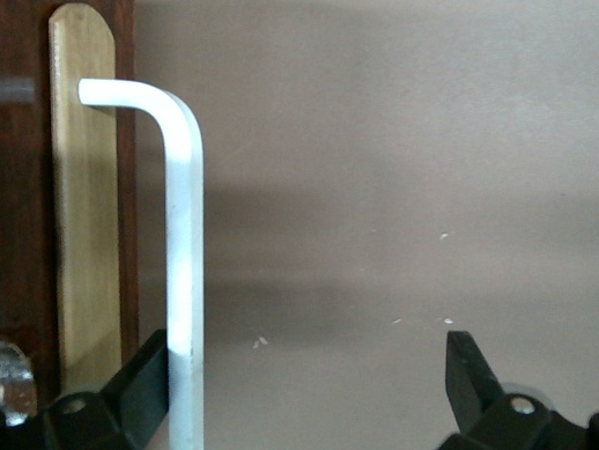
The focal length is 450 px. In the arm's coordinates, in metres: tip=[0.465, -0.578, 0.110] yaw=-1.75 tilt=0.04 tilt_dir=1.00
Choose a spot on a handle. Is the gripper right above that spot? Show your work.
Handle: pixel (185, 253)
Going straight down, the gripper lands at: (334, 273)
Offset right in the image ≈ -0.033 m
Offset up in the image ≈ 0.047 m
Image right, in the arm's axes = (cos(yaw), sin(yaw)) = (cos(-1.75), sin(-1.75)) = (-0.178, -0.984)
Image up, in the arm's axes = (-sin(yaw), cos(yaw)) = (0.984, -0.178)
Move = offset right × image right + offset up × image up = -0.033 × (-0.178, -0.984) + 0.047 × (0.984, -0.178) = (0.052, 0.024) m
New position = tip + move = (0.465, -0.578) + (0.052, 0.024) = (0.517, -0.554) m
Distance to move = √(0.052² + 0.024²) = 0.057 m
Lined up (within 0.02 m)? 0.057 ≥ 0.02, so no
